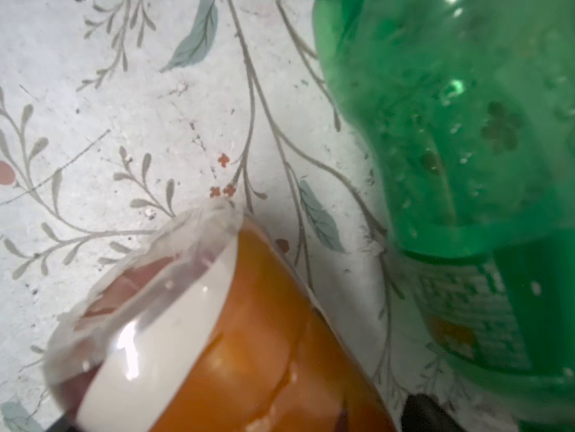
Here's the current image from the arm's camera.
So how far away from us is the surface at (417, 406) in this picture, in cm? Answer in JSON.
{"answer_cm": 9.4}

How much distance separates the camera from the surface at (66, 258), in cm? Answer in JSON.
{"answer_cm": 11.1}

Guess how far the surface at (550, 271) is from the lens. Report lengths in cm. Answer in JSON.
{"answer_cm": 7.6}

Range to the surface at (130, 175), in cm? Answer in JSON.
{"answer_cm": 11.2}

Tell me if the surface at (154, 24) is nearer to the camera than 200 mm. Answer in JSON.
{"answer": true}

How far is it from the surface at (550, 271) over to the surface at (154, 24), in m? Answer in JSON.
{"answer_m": 0.122}

